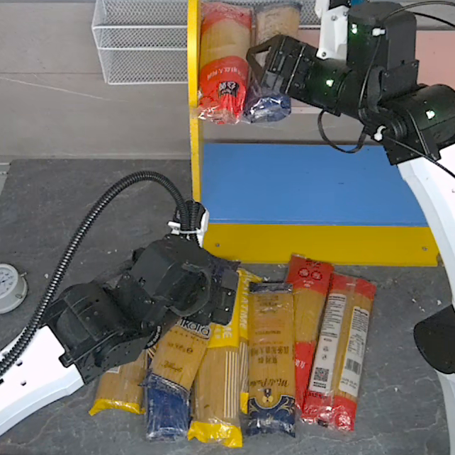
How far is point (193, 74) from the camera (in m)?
0.697
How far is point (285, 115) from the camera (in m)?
0.688
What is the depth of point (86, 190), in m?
1.177
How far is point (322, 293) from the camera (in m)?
0.973
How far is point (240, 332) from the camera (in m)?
0.910
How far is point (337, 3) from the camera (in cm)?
61.9
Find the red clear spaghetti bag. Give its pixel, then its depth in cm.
(226, 30), 80.2 cm
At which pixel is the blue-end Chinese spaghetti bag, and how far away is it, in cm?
(273, 321), 91.9 cm
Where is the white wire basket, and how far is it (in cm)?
(126, 23), 99.9 cm
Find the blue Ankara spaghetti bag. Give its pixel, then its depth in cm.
(181, 346), 84.7 cm
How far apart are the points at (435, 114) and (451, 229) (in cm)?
11.7
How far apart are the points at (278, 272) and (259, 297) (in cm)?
10.2
